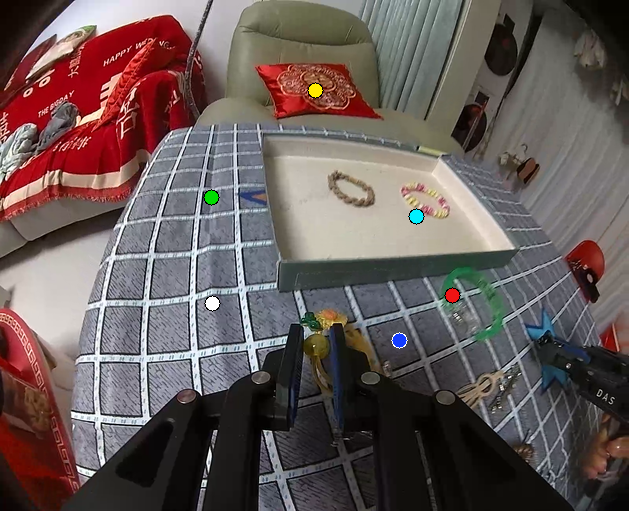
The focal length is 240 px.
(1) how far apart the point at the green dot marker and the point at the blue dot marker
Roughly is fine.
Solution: 22 cm
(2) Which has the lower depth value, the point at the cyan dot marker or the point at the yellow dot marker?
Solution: The point at the cyan dot marker
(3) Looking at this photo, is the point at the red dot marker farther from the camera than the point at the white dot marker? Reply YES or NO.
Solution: YES
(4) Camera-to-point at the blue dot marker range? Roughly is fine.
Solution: 17 cm
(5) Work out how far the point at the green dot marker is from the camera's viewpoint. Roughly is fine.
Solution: 22 cm
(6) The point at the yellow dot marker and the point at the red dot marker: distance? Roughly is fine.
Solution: 86 cm
